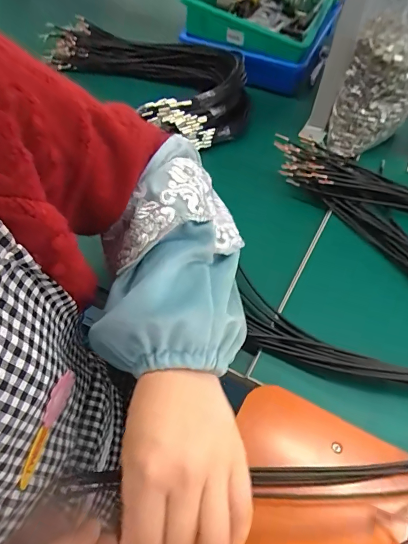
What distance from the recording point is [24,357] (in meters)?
0.232

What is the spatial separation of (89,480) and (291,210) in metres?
0.429

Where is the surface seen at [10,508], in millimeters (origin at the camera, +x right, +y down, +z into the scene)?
(-127, 156, 254)

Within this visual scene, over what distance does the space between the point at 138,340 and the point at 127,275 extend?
2.46 inches

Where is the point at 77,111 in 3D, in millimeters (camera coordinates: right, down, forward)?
(-86, -109, 263)

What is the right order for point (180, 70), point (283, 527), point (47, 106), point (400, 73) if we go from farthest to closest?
point (180, 70) → point (400, 73) → point (283, 527) → point (47, 106)

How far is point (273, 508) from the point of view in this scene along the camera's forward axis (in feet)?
0.974

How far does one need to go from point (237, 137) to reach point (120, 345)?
1.511 ft

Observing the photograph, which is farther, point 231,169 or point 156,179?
point 231,169

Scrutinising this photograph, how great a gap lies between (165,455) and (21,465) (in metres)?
0.103

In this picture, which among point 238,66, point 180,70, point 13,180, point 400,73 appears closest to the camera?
point 13,180

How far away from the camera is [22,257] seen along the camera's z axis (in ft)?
0.749

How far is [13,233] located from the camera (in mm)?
220

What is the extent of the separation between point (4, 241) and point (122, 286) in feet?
0.361

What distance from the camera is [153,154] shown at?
331 millimetres

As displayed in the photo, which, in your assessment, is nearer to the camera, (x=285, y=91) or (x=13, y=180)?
(x=13, y=180)

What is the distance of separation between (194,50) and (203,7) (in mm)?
69

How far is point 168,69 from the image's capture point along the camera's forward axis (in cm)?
72.2

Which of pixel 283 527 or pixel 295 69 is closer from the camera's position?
pixel 283 527

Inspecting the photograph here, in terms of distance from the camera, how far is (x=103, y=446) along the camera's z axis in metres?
0.419

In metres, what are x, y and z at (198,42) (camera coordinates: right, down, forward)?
(-0.010, -0.429, 0.720)

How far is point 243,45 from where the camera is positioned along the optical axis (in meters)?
0.706

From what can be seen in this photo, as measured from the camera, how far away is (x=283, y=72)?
699 millimetres
